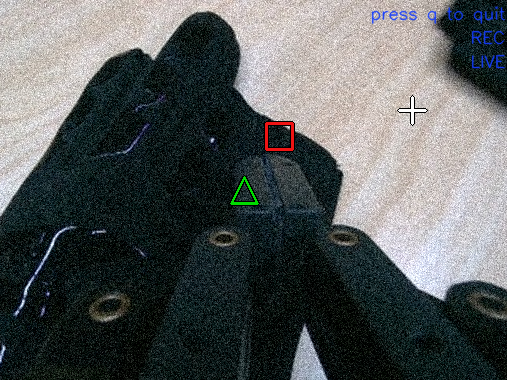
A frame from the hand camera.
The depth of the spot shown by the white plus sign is 14.9 centimeters.
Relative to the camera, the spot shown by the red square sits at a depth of 12.0 centimeters.
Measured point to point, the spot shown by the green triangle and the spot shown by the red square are 3.6 centimeters apart.
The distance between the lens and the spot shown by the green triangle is 9.2 centimeters.
